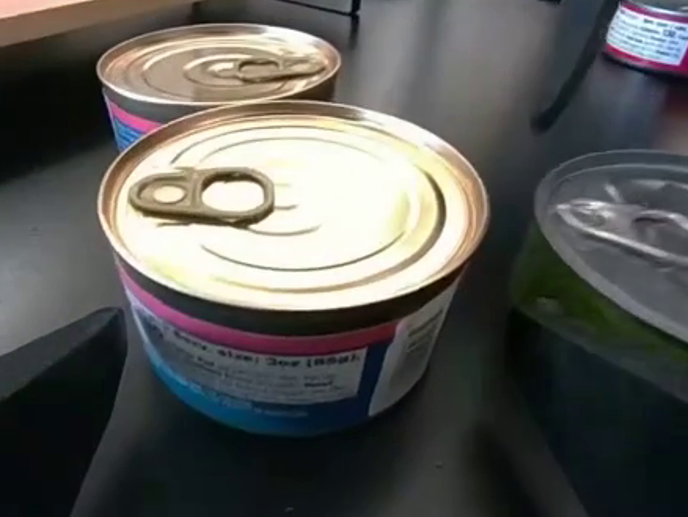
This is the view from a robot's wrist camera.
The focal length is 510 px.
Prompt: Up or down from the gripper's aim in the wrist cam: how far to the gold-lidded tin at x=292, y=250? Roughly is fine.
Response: 21 millimeters up

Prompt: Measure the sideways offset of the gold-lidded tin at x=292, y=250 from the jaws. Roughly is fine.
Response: 6 millimeters to the left

